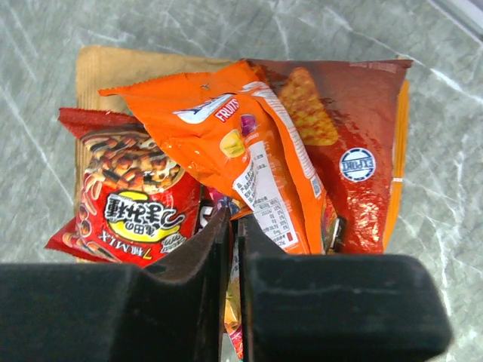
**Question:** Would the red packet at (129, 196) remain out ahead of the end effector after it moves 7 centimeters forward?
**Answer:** no

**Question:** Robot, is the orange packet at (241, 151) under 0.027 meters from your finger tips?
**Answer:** no

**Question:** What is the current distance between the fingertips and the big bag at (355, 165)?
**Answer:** 10.0 centimeters, roughly.

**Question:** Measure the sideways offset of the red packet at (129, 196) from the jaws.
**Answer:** Something like 7.3 centimeters to the left.

